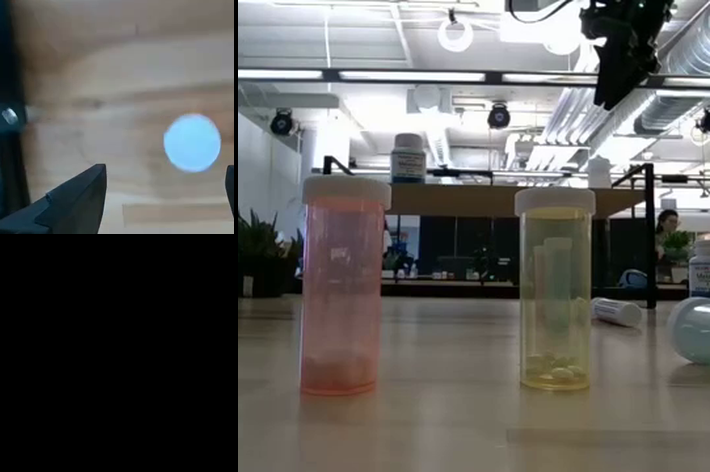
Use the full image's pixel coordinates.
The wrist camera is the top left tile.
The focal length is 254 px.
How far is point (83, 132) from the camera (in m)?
0.20
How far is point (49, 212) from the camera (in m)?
0.07
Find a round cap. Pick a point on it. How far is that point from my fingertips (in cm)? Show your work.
Where the fingertips would meet: at (171, 177), depth: about 11.0 cm
Round cap: at (192, 143), depth: about 12.0 cm
Forward = object depth - fingertip depth = 12.0 - 11.0 = 1.0 cm
Right of the fingertips: about 1.1 cm
Down from the fingertips: about -1.4 cm
Total distance = sqrt(forward^2 + right^2 + down^2) = sqrt(1.0^2 + 1.1^2 + (-1.4)^2) = 2.0 cm
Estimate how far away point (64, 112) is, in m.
0.20
